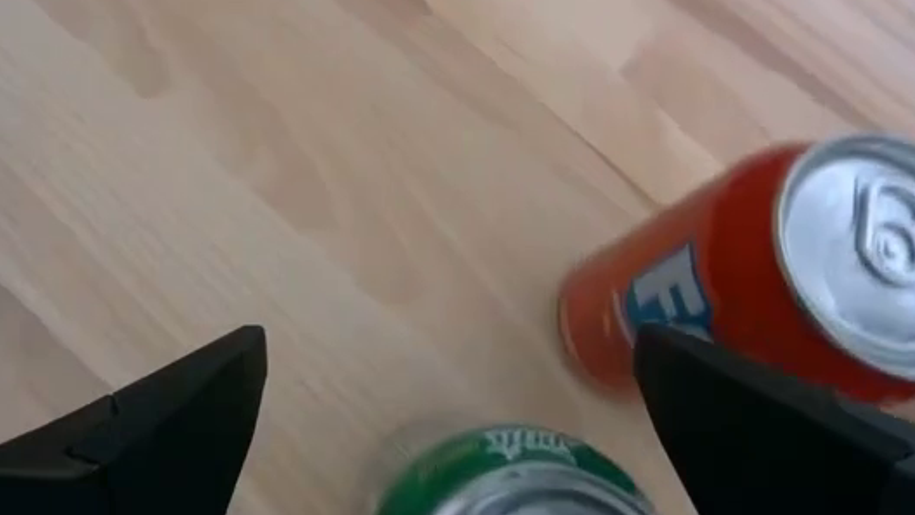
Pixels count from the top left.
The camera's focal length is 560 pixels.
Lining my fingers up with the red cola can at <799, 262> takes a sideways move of 7 cm right.
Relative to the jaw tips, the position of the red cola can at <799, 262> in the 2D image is higher.
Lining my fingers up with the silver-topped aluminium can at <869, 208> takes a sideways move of 9 cm right.
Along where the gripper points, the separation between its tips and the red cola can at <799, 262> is 1 cm.
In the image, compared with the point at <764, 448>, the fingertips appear higher.
